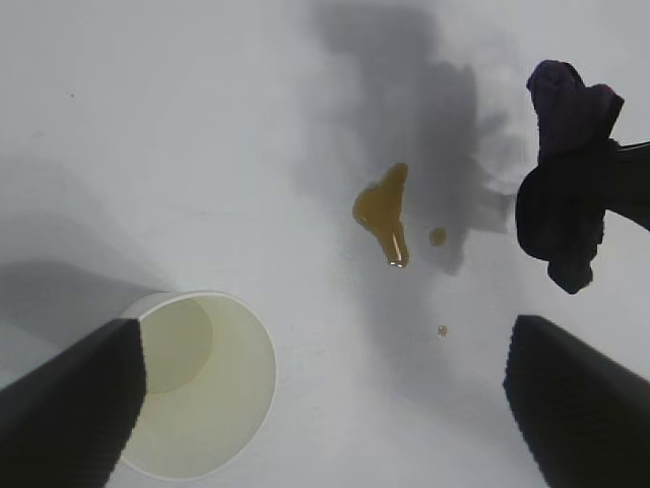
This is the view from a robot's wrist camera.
Between point (x=347, y=181) and point (x=55, y=236), the one closer to the camera is point (x=55, y=236).
Between point (x=203, y=446) and point (x=56, y=146), the object deeper in the scene is point (x=56, y=146).
Comparing point (x=273, y=27) with point (x=622, y=78), the nearer to the camera is point (x=273, y=27).
Point (x=136, y=258) appears at a camera distance of 11.4 in.
The distance from point (x=622, y=78) to point (x=347, y=181) is 10.9 in.
